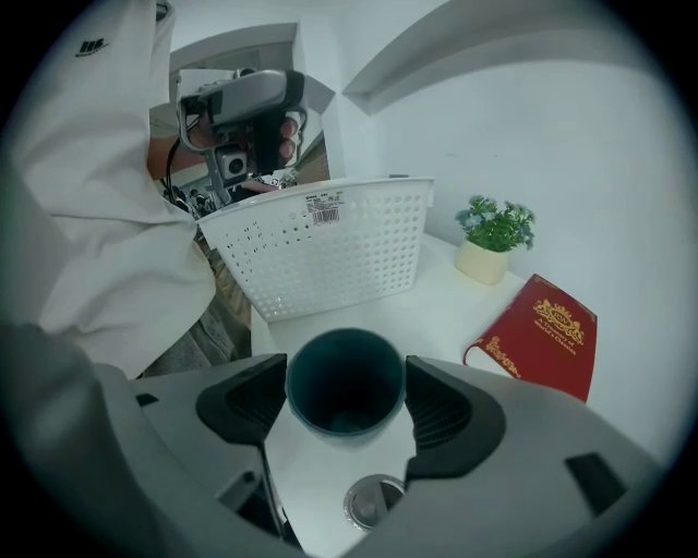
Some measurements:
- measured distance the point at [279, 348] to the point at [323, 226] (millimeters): 208
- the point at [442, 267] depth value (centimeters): 37.6
